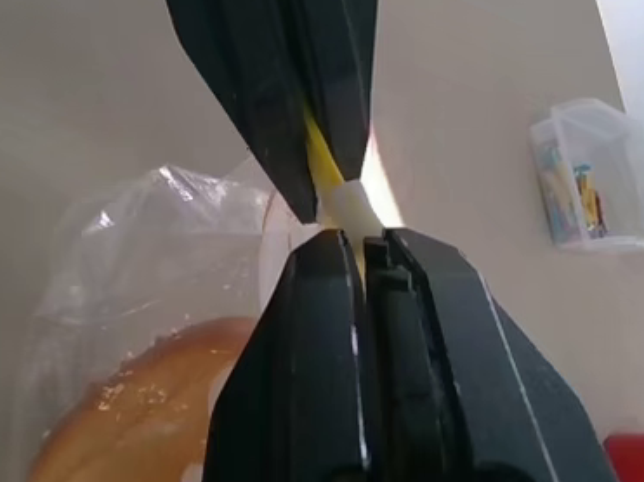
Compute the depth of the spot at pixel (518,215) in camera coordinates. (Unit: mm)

472

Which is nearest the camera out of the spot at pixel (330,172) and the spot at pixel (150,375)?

spot at pixel (330,172)

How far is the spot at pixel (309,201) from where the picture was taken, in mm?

126

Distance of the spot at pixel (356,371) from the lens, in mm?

66

